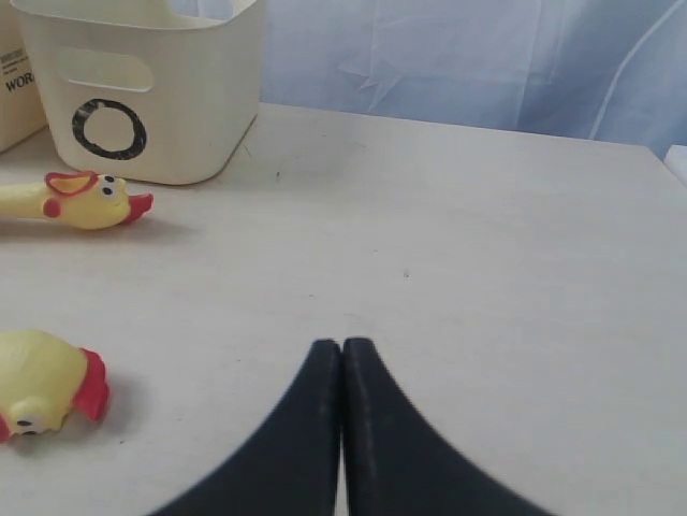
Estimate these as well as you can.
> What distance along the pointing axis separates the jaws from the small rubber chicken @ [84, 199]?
11.0 in
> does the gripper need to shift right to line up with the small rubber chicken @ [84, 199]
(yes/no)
no
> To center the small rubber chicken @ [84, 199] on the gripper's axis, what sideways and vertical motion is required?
left: 7.4 in, down: 1.6 in
